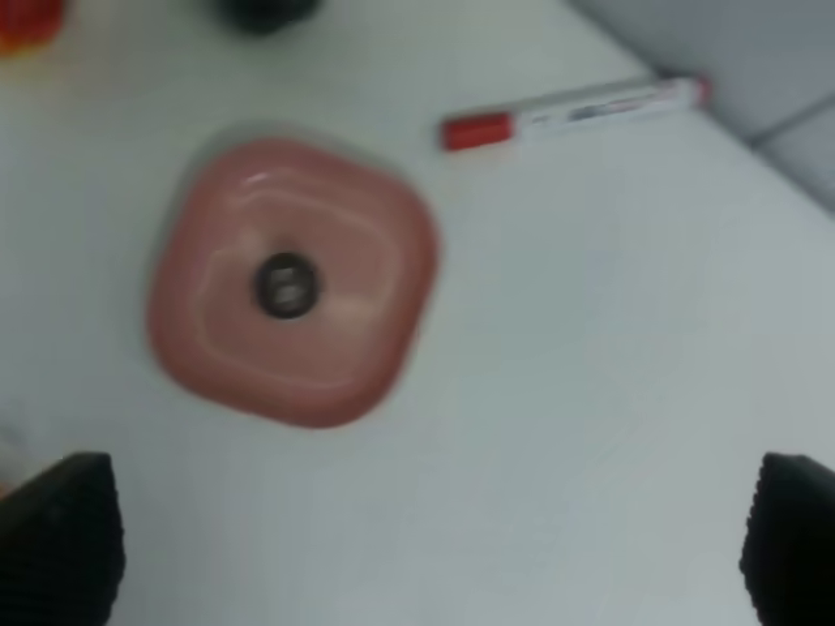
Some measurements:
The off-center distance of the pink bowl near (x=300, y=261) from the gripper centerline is 0.06 meters to the left.
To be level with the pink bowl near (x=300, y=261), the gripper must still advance 0.28 meters.
